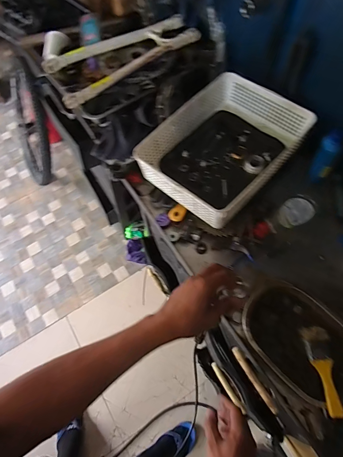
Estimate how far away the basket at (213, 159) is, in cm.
66.7
